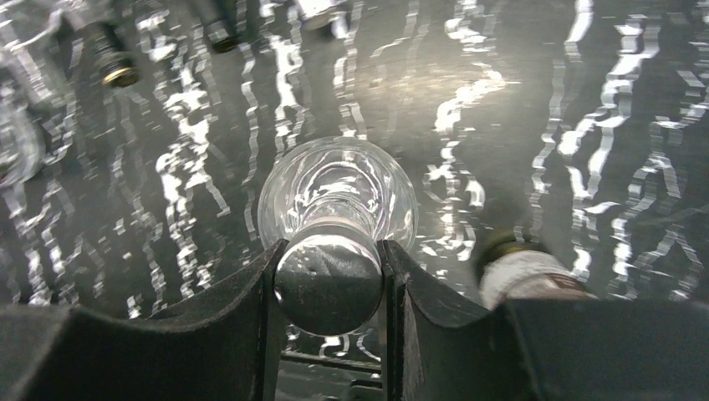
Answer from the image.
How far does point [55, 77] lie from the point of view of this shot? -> 339 mm
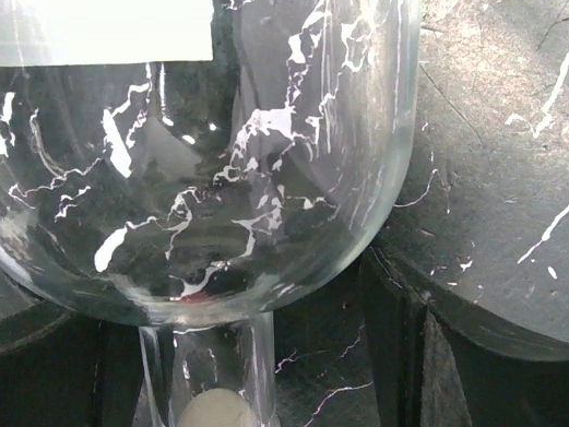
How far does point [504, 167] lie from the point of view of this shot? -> 137 mm
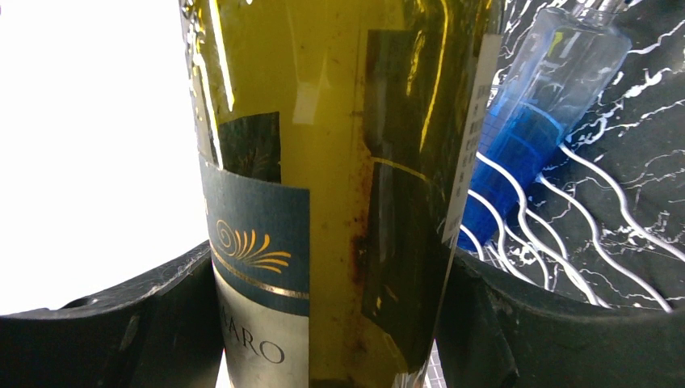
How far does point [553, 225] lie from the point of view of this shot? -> 371 mm
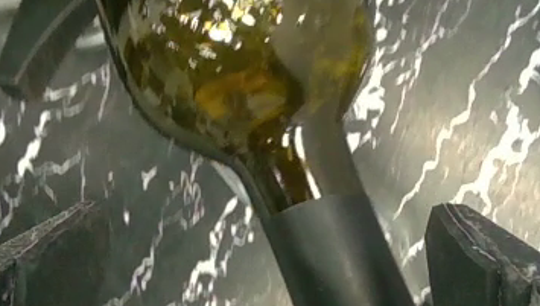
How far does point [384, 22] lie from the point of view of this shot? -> 474 mm
